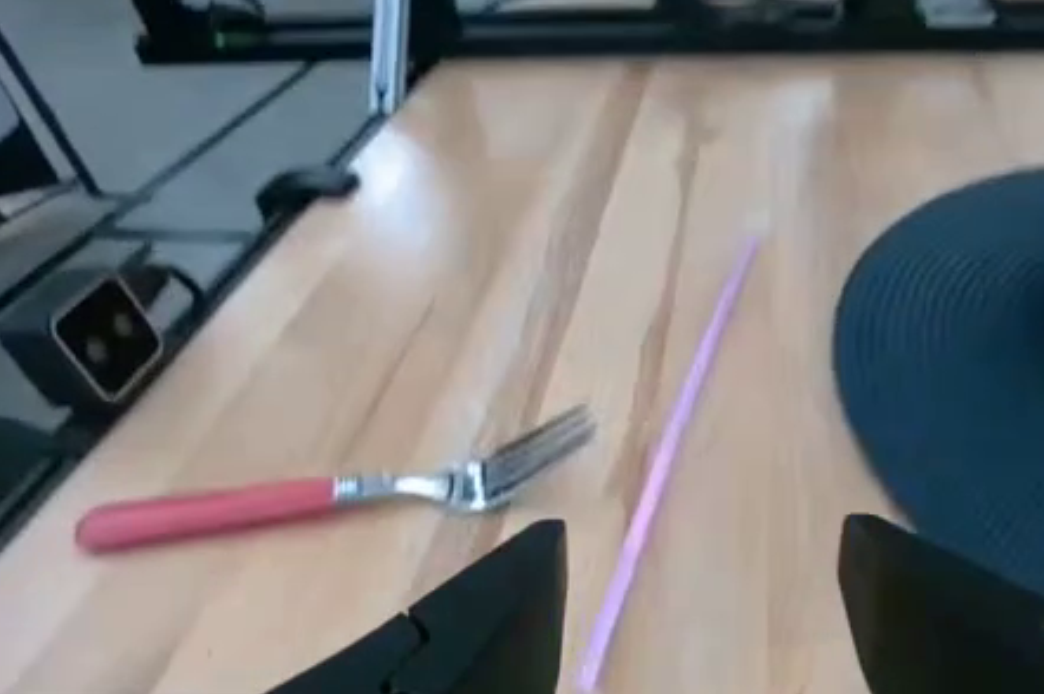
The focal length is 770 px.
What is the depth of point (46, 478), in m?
0.309
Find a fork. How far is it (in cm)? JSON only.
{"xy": [473, 485], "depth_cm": 29.0}
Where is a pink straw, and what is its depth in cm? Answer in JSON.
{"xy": [662, 459], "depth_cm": 29.6}
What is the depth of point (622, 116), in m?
0.530
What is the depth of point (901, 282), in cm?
36.4
